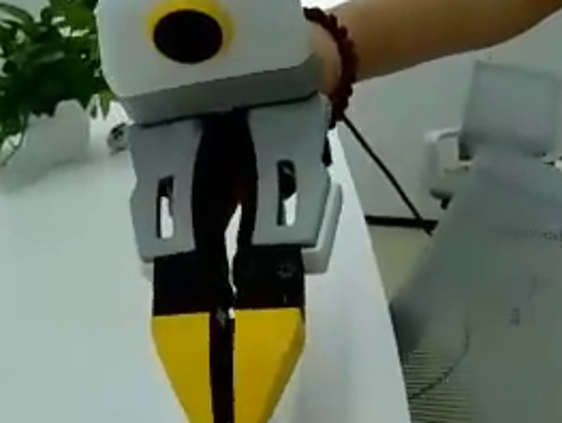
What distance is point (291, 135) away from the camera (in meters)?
0.169

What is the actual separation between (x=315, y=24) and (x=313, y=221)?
0.117 m

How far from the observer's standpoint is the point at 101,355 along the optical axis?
29.8cm

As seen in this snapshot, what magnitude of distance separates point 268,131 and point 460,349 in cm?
21.0

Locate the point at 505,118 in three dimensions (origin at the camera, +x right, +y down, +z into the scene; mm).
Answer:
(1131, -476, 2033)

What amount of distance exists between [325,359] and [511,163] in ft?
0.665

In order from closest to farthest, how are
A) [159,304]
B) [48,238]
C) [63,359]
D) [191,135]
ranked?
[159,304] → [191,135] → [63,359] → [48,238]

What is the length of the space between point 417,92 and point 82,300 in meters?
2.234

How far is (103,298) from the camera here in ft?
1.230

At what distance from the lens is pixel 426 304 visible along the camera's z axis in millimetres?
337

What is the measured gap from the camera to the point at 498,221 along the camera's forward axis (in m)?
0.306

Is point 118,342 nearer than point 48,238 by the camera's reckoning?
Yes

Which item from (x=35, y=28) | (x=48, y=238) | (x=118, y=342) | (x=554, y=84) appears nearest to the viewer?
(x=118, y=342)

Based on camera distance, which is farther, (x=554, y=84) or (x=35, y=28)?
(x=554, y=84)

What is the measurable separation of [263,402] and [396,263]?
2071mm

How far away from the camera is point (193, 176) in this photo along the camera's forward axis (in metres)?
0.166

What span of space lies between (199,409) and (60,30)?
88.4 centimetres

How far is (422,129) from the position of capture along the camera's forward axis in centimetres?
233.8

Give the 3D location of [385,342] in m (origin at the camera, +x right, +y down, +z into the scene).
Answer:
(0.082, 0.097, 0.328)

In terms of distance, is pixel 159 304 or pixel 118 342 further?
pixel 118 342

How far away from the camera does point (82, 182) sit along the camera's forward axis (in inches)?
27.77

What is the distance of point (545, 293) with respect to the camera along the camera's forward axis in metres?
0.252

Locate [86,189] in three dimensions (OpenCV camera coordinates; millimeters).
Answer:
(-308, -40, 676)
